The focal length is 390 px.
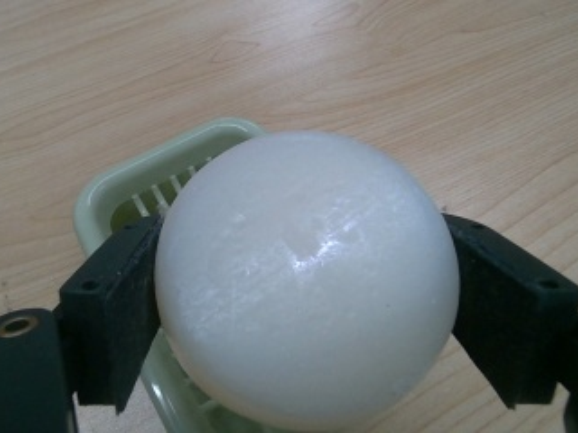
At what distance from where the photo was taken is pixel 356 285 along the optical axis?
0.228 ft

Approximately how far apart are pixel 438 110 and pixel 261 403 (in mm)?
195

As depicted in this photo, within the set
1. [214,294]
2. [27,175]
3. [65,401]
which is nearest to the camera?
[65,401]

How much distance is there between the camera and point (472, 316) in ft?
0.278

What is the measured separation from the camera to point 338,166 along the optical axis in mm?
80

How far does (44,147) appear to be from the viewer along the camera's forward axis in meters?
0.191

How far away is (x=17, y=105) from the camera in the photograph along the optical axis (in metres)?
0.201

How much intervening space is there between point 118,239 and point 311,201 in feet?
0.136

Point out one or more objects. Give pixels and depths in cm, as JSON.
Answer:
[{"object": "pale green slotted plastic dish", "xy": [147, 184], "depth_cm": 15.8}]

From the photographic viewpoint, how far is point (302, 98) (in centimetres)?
21.7

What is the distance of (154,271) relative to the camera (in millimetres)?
80

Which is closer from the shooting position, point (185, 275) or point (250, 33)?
point (185, 275)

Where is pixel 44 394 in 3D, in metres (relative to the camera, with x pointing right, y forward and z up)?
(-0.032, 0.048, -0.023)

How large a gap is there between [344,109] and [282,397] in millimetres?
176

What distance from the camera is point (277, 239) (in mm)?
72

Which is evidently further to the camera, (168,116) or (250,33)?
(250,33)

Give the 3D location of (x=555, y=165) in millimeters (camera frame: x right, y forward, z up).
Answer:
(134, 207, 26)

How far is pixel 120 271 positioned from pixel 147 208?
9.9cm
